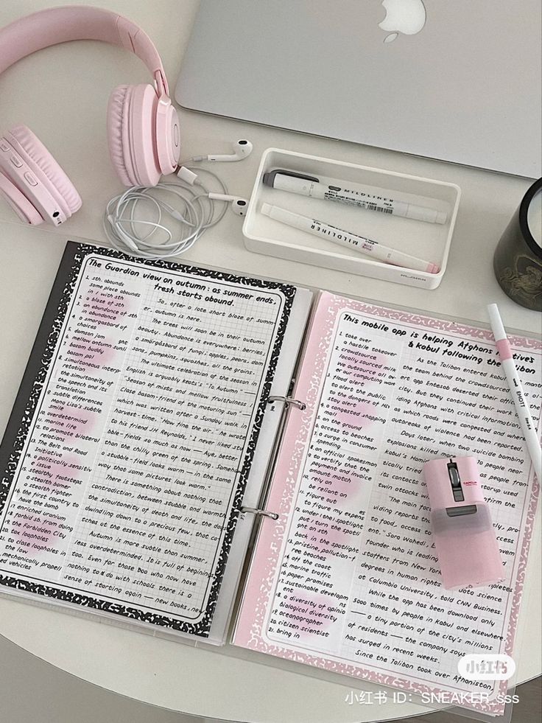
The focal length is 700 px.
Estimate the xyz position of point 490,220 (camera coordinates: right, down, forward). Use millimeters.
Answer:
(228, -147, 725)

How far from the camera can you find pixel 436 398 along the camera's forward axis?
668 mm

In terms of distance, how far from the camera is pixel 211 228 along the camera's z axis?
729mm

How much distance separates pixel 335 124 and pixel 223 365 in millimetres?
284

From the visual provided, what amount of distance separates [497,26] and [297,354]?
16.2 inches

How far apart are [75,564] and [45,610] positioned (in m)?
0.05

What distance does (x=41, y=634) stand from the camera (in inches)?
24.7

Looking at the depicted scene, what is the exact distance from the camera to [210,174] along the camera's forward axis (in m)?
0.74

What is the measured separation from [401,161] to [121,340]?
350 millimetres

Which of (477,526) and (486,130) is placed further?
(486,130)

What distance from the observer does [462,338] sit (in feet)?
2.24

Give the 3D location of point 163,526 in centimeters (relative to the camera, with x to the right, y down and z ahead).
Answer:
(-10, 15, 65)

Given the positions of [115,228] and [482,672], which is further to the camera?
[115,228]

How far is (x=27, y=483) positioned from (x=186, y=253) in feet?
0.91

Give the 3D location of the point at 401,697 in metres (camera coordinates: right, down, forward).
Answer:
(0.11, 0.29, 0.60)

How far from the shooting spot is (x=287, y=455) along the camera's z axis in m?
0.66

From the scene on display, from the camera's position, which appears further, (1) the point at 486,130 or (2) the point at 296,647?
(1) the point at 486,130

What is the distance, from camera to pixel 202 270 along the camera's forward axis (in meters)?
0.71

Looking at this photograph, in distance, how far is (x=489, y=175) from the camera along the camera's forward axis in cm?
73

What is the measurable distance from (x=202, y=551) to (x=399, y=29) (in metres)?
0.57

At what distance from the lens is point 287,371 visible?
68 centimetres
